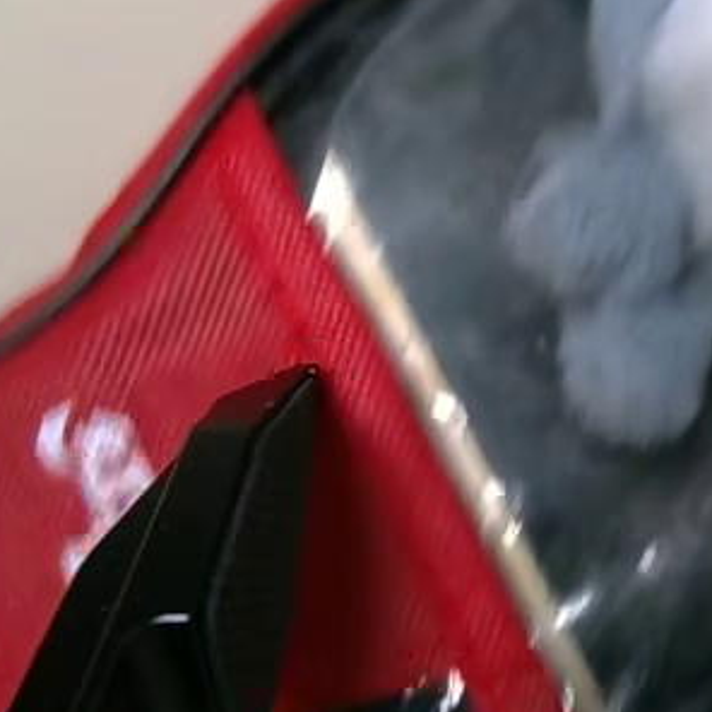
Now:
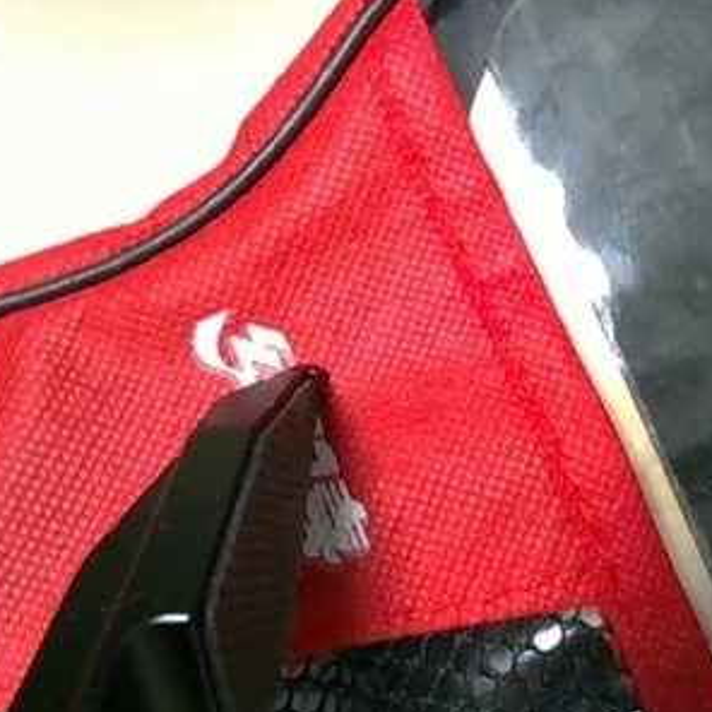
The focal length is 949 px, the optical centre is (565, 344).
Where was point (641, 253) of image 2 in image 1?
[481, 319]
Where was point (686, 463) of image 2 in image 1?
[534, 514]
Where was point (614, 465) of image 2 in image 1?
[463, 520]
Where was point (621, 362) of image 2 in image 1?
[468, 424]
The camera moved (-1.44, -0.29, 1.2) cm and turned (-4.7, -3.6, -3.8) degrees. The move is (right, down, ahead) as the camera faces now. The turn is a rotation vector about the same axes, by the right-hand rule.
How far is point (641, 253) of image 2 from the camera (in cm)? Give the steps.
In image 1: (481, 319)
Lens distortion: small
Corrected for the turn = (481, 319) rotated by (4.7, 3.6, 3.8) degrees = (545, 237)
Parallax in x = 545 - 641 = -96 px
Pixels from centre = 545 - 565 = -20 px
Depth = (focal length * move right - pixels from centre * move ahead) / parallax = (949 * (-1.44) - (-20) * 1.2) / (-96) = (-1366.56 - (-24)) / (-96) = -1342.56 / (-96) = 14.0 cm
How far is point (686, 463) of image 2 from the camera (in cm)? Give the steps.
In image 1: (534, 514)
Lens distortion: small
Corrected for the turn = (534, 514) rotated by (4.7, 3.6, 3.8) degrees = (585, 434)
Parallax in x = 585 - 686 = -101 px
Pixels from centre = 585 - 565 = 20 px
Depth = (focal length * move right - pixels from centre * move ahead) / parallax = (949 * (-1.44) - 20 * 1.2) / (-101) = (-1366.56 - 24) / (-101) = -1390.56 / (-101) = 13.8 cm
